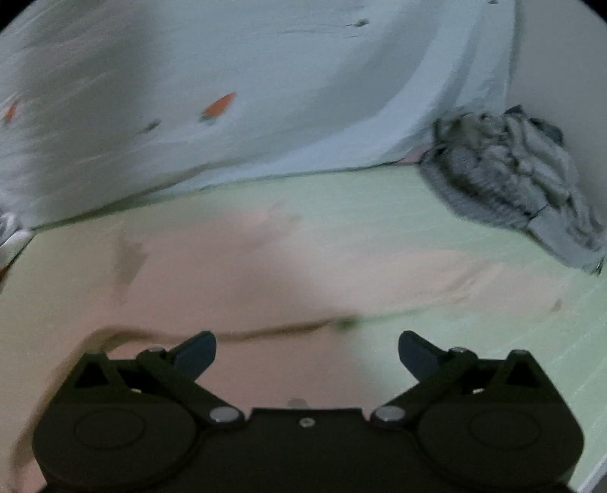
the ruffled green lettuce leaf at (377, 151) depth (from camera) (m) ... Not in frame
crumpled grey knitted garment (x, y) ... (512, 178)
